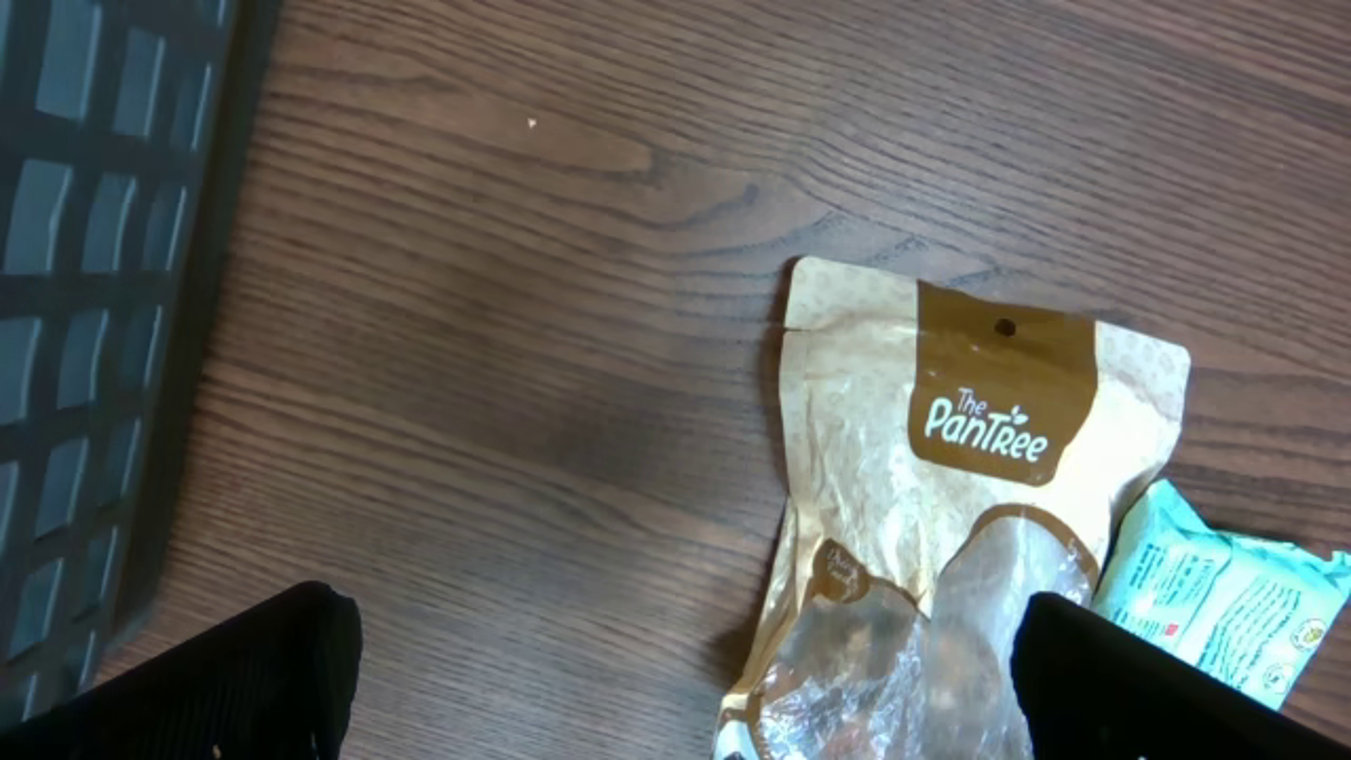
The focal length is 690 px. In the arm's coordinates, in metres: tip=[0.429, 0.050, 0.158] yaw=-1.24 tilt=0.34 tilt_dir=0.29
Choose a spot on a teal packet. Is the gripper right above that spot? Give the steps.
Teal packet: at (1227, 598)
Spot straight below the gripper: (670, 422)
Offset right in the picture ≈ 0.197 m
Offset up in the picture ≈ -0.057 m
Picture right, in the arm's axes = (cos(yaw), sin(yaw)) = (cos(-1.24), sin(-1.24)) = (0.325, -0.946)
Picture up, in the arm's axes = (-sin(yaw), cos(yaw)) = (0.946, 0.325)
Move = offset right × picture right + offset up × picture up = 0.197 × (0.325, -0.946) + (-0.057) × (0.946, 0.325) = (0.010, -0.205) m
New position = tip + move = (0.429, 0.050) + (0.010, -0.205) = (0.439, -0.155) m
Length of the move = √(0.010² + (-0.205)²) = 0.205 m
Lined up (within 0.02 m)? 0.205 ≥ 0.02, so no
